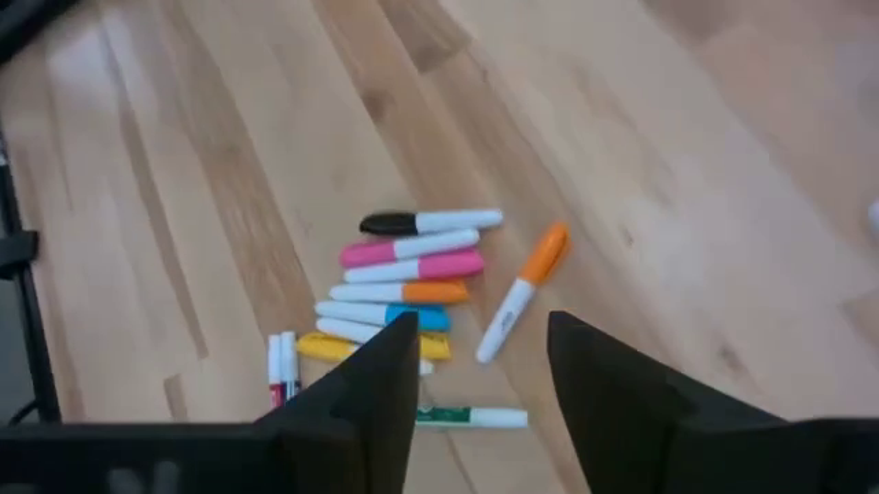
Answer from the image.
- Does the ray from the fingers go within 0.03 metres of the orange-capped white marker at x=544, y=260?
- No.
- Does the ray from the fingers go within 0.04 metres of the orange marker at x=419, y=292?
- No.
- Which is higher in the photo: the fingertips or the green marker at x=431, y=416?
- The fingertips.
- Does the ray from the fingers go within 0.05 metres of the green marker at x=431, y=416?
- No.
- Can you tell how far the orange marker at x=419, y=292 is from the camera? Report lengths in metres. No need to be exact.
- 0.26 metres.
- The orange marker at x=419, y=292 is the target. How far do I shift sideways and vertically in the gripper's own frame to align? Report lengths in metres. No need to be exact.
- Left 0.02 metres, then down 0.06 metres.
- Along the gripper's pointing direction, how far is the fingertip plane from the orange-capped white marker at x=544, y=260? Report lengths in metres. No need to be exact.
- 0.13 metres.
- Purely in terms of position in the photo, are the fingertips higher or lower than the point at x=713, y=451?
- Higher.
